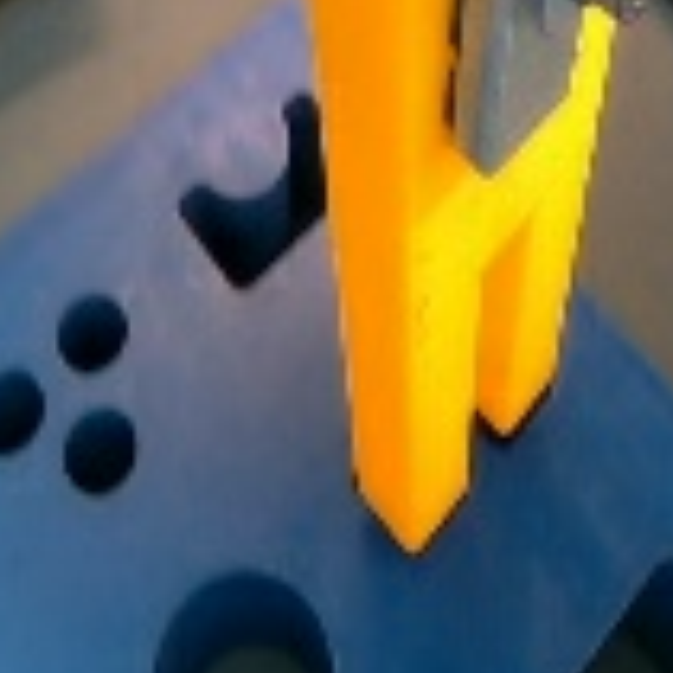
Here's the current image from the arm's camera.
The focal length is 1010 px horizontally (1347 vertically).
- viewer distance to the spot at (x=22, y=265): 0.280 m.
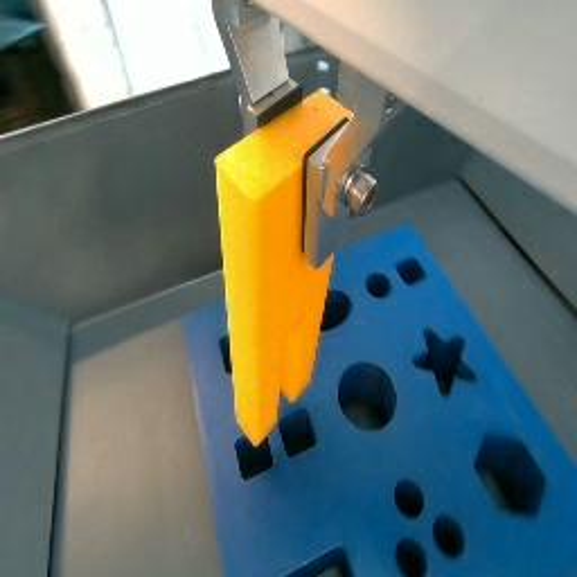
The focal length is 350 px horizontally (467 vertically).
- viewer distance to the blue board at pixel (x=429, y=440): 0.242 m.
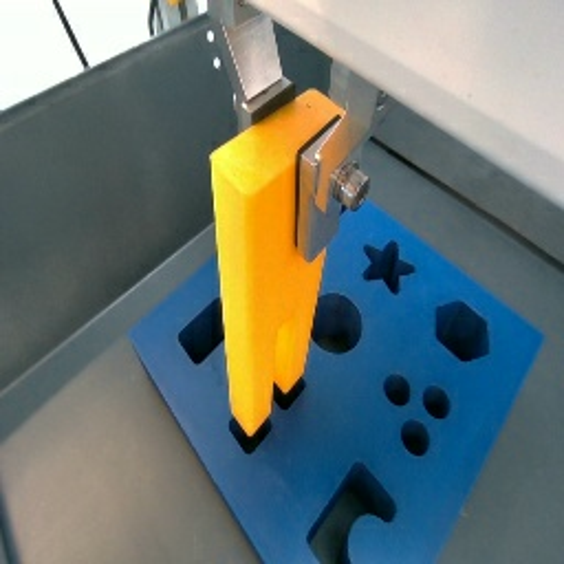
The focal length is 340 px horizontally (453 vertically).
- viewer distance to the spot at (x=272, y=56): 0.121 m.
